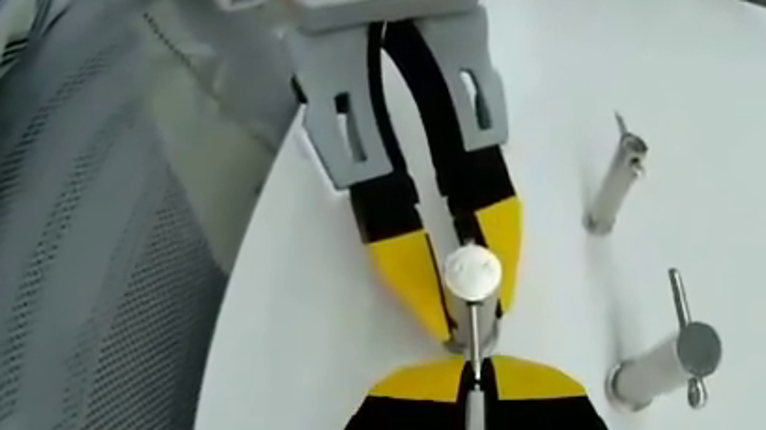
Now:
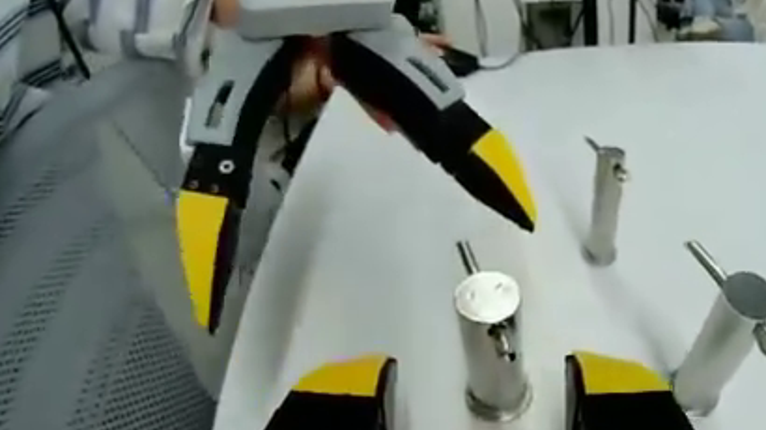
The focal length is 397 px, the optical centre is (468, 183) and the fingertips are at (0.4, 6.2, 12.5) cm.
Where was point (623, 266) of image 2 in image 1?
[615, 244]
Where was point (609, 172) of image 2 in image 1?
[627, 160]
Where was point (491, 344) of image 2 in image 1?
[467, 311]
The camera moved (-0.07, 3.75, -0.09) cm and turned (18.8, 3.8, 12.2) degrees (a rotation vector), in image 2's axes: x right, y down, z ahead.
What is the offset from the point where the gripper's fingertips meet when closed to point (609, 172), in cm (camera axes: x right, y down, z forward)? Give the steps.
Match in image 1: (627, 160)
Lens distortion: small
Corrected for the turn = (627, 160) rotated by (-18.8, -3.8, -12.2) degrees = (606, 260)
Parallax in y = 260 − 172 = 88 px
Pixels from centre = 260 − 183 = 77 px
Depth = (focal length × move down − pixels from centre × move ahead) ÷ parallax = (397 × 3.75 − 77 × (-0.09)) ÷ 88 = (1488.75 − (-6.93)) ÷ 88 = 1495.68 ÷ 88 = 17.0 cm
Right of the camera ≈ 6.3 cm
Down from the camera ≈ -0.5 cm
Offset = (right, down, depth) − fingertips = (6.3, -0.5, 17.0) − (0.4, 6.2, 12.5) = (5.9, -6.7, 4.5) cm
Between the fingers? no
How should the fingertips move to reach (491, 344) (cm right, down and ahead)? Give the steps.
Match in image 1: (467, 311)
Lens distortion: small
Corrected for the turn = (467, 311) rotated by (-18.8, -3.8, -12.2) degrees = (486, 477)
Parallax in y = 477 − 344 = 133 px
Pixels from centre = 477 − 183 = 294 px
Depth = (focal length × move down − pixels from centre × move ahead) ÷ parallax = (397 × 3.75 − 294 × (-0.09)) ÷ 133 = (1488.75 − (-26.46)) ÷ 133 = 1515.21 ÷ 133 = 11.4 cm
Right of the camera ≈ 0.7 cm
Down from the camera ≈ 4.9 cm
Offset = (right, down, depth) − fingertips = (0.7, 4.9, 11.4) − (0.4, 6.2, 12.5) = (0.3, -1.3, -1.1) cm
Between the fingers? maybe
